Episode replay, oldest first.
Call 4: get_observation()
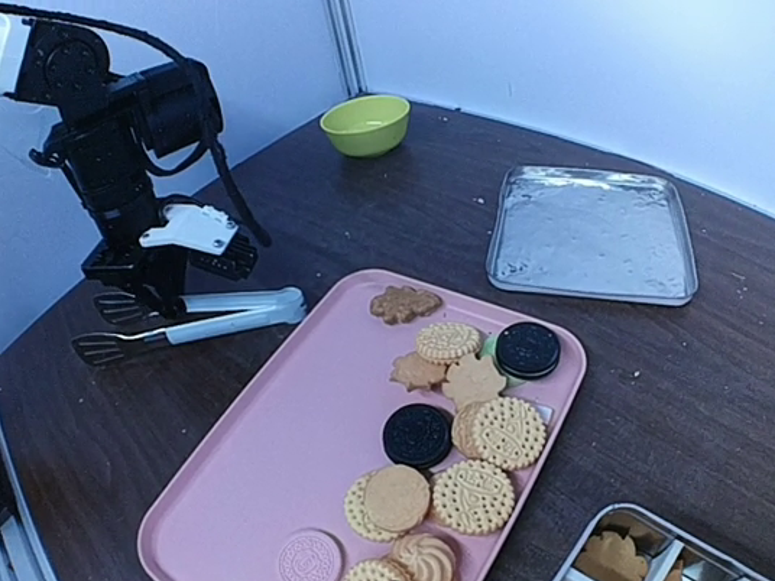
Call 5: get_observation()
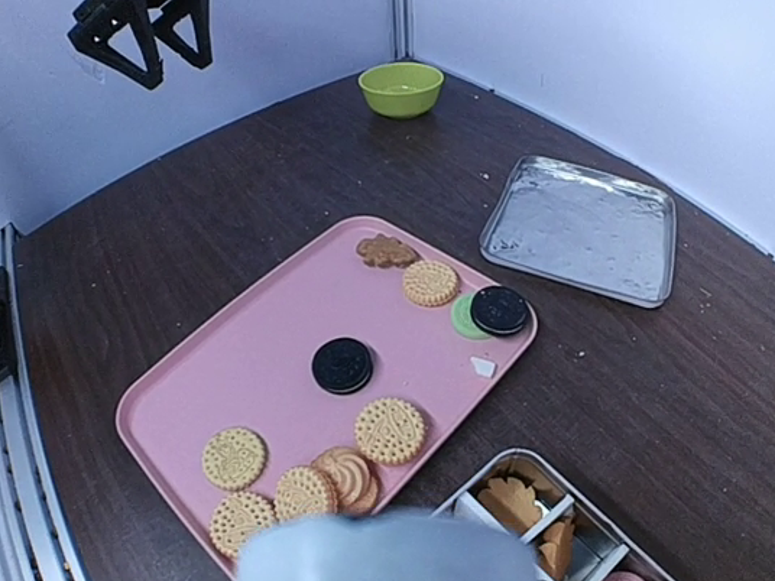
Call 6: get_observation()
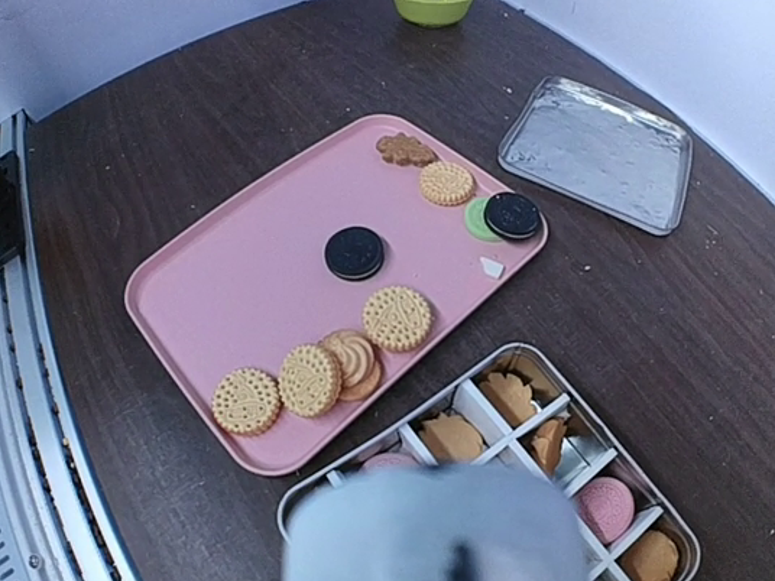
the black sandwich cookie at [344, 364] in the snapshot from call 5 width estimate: 5cm
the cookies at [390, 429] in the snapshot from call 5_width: 5cm
